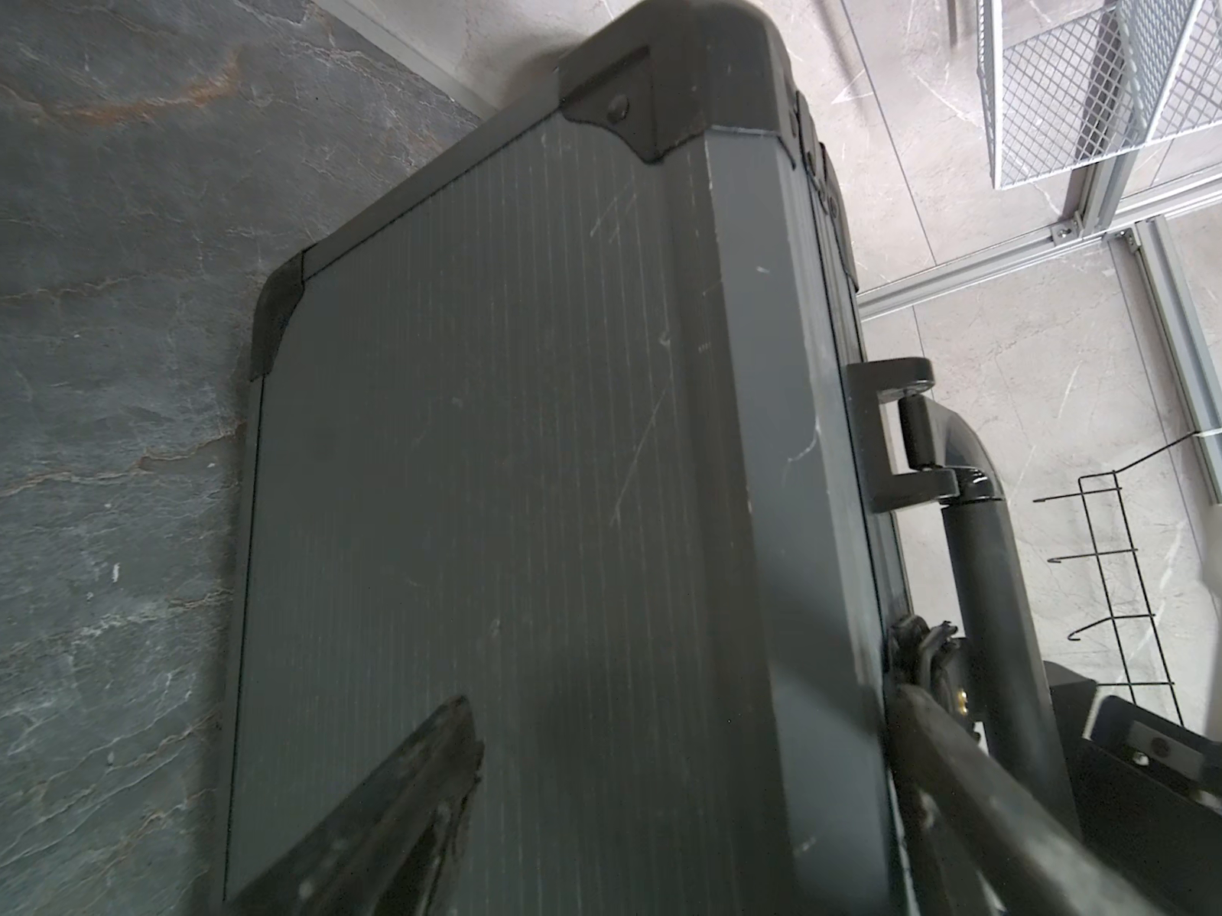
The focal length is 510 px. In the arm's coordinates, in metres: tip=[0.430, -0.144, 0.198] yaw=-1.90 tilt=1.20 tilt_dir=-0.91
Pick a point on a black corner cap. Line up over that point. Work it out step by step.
Black corner cap: at (684, 66)
Spot straight below the gripper: (678, 732)
Error right in the picture: about -0.031 m
Error up in the picture: about 0.121 m
Picture right, in the arm's axes = (cos(yaw), sin(yaw)) = (cos(-1.90), sin(-1.90)) = (-0.323, -0.946)
Picture up, in the arm's axes = (-sin(yaw), cos(yaw)) = (0.946, -0.323)
Move = error right * picture right + error up * picture up = -0.031 * (-0.323, -0.946) + 0.121 * (0.946, -0.323) = (0.124, -0.010) m
Goal = tip + move = (0.430, -0.144) + (0.124, -0.010) = (0.554, -0.154) m
Distance to move = sqrt(0.124^2 + (-0.010)^2) = 0.124 m
Lined up to begin with (within 0.02 m)? 0.124 >= 0.02, so no
